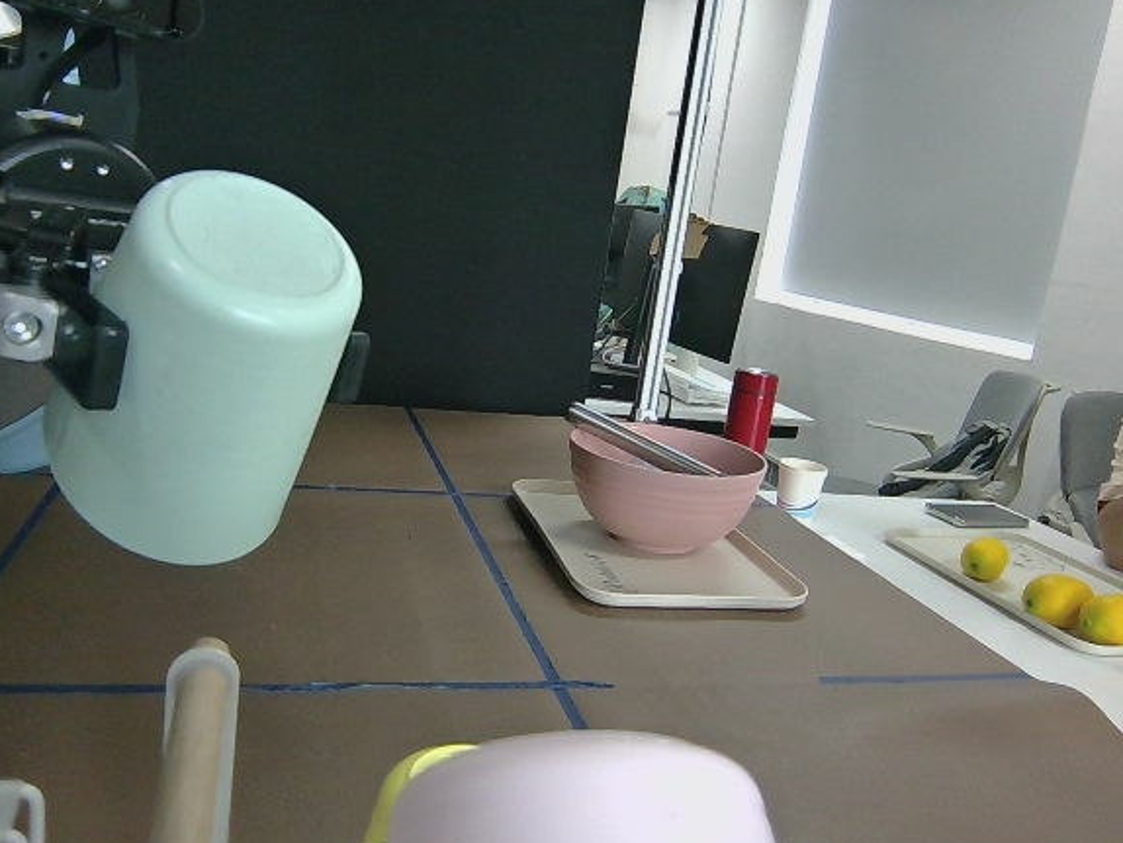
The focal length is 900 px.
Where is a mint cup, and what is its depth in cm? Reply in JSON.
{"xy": [202, 360], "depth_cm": 25.5}
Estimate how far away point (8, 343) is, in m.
0.251
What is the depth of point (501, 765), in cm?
12.4
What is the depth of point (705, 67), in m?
1.332
